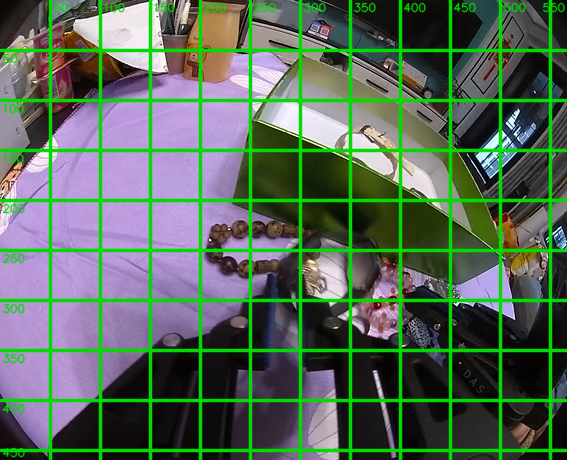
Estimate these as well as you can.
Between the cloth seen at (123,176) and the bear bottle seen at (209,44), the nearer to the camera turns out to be the cloth.
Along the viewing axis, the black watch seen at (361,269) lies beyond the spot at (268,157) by 1.3in.
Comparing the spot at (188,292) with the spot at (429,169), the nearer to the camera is the spot at (188,292).
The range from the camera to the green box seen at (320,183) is 4.9in.
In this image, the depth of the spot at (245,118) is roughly 8.5in.
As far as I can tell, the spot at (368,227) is 5.9in from the camera.
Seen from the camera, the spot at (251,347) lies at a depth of 2.7in.
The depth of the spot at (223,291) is 4.9in.
